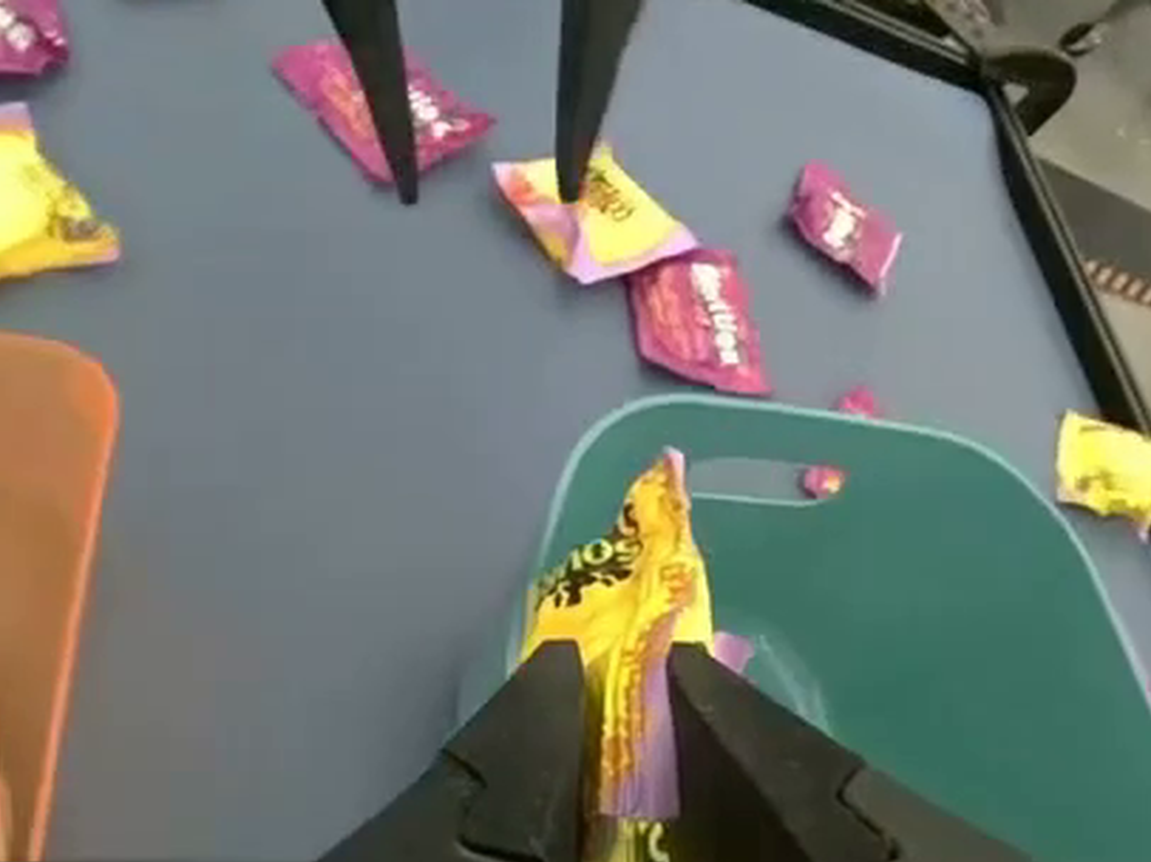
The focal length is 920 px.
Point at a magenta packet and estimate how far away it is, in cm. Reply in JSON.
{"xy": [851, 231], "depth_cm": 52.6}
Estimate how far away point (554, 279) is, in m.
0.418
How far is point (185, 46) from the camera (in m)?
0.390
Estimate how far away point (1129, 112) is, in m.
3.223
